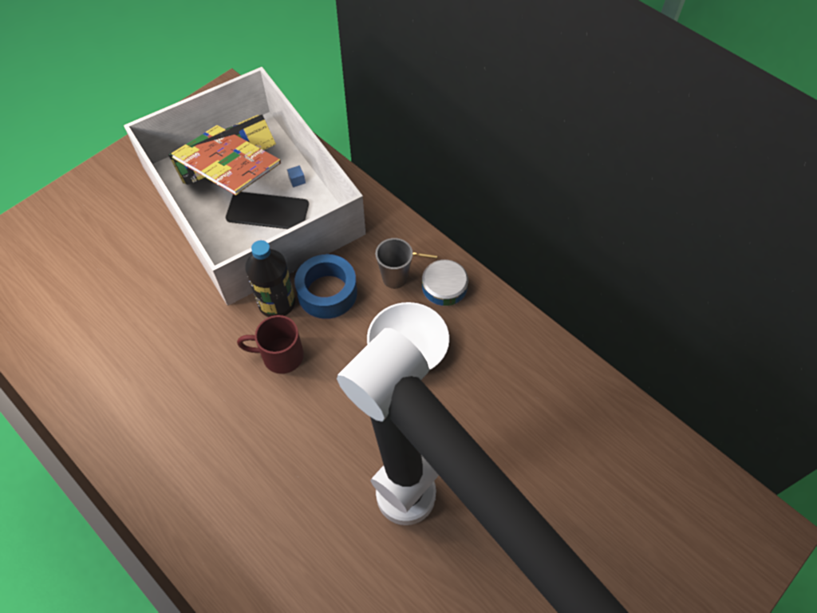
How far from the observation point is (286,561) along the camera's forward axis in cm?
113.6

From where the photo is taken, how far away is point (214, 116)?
1530mm

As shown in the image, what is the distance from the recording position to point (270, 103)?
1564 mm

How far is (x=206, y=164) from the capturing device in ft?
4.58

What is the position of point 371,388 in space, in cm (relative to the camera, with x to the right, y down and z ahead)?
(-4.0, 8.8, 79.3)

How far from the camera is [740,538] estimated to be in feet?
3.79

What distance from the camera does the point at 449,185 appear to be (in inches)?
77.89

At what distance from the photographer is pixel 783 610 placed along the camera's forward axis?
1883 millimetres

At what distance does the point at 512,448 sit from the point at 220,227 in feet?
2.32

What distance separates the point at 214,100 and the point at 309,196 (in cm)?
27.7

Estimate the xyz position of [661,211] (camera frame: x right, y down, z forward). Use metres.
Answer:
(0.501, -0.187, 1.454)

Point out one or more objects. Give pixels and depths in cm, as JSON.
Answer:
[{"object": "can", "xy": [444, 282], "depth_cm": 135.0}, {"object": "mug", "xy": [276, 340], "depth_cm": 132.5}]

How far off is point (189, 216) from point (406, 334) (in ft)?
1.66

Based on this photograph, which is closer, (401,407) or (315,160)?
(401,407)

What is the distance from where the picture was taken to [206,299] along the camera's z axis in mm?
1372

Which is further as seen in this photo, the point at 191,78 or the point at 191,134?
the point at 191,78

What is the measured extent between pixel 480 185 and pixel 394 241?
0.59 m

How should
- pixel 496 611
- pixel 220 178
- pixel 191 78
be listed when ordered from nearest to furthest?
pixel 496 611 → pixel 220 178 → pixel 191 78
